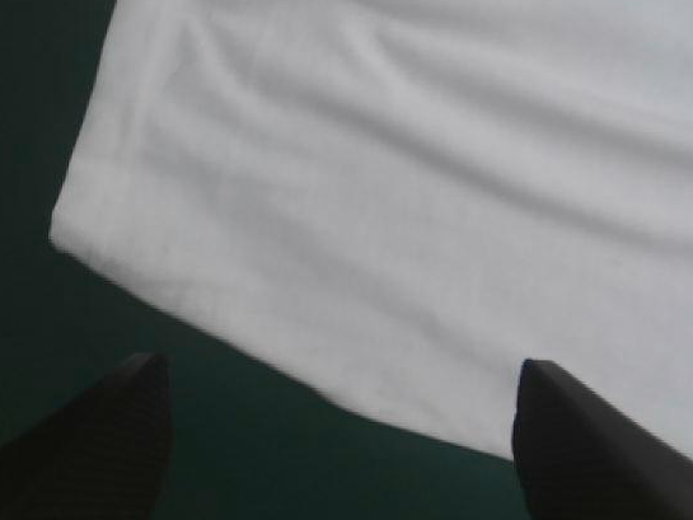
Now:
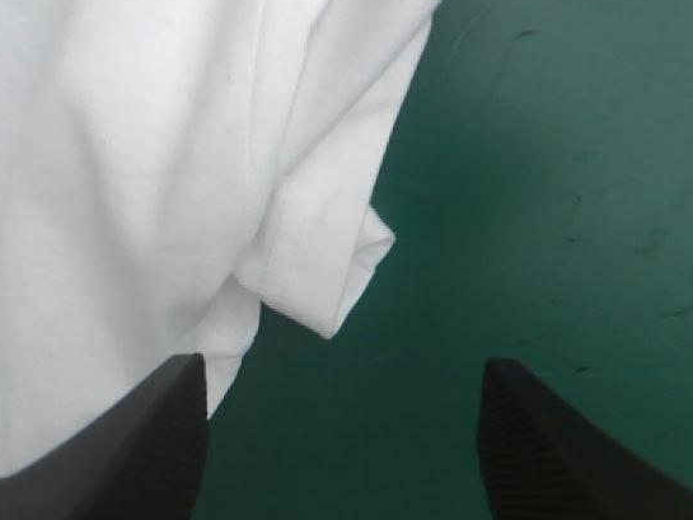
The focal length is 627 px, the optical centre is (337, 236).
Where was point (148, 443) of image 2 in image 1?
on the gripper
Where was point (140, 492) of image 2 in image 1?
on the gripper
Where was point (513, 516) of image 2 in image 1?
on the gripper
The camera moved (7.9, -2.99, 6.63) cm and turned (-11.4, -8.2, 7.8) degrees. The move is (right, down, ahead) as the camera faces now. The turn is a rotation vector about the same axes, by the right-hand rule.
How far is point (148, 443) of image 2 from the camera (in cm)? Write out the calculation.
Match in image 1: it moves with the camera, so can't triangulate
Depth by eye ≈ 8.9 cm
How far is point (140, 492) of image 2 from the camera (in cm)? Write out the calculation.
Match in image 1: it moves with the camera, so can't triangulate
Depth by eye ≈ 8.7 cm
